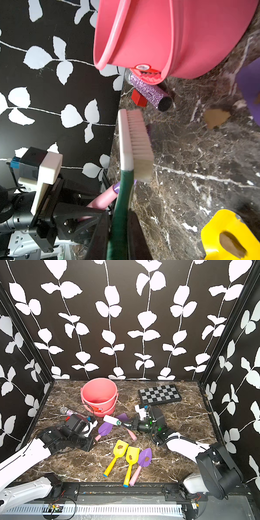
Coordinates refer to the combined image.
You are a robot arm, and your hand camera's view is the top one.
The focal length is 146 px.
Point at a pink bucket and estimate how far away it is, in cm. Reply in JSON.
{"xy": [192, 45], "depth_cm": 18.6}
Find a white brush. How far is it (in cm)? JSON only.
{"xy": [136, 144], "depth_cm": 12.5}
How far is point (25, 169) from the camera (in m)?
0.188
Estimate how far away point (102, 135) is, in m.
0.720
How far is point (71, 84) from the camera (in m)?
0.638
